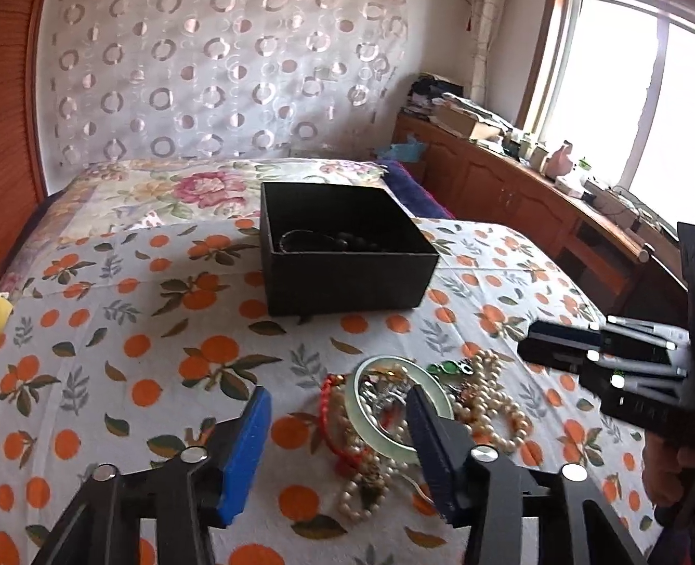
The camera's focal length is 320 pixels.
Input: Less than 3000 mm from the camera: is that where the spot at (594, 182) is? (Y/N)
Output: Y.
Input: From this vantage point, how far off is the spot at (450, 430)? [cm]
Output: 8.4 cm, roughly.
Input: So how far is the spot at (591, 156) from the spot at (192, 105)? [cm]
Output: I get 237.7 cm.
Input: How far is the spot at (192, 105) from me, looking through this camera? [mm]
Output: Estimated at 1570 mm.
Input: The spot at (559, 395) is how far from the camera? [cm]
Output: The spot at (559, 395) sits about 22.1 cm away.
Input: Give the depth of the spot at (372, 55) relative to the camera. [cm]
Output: It's roughly 174.0 cm from the lens.
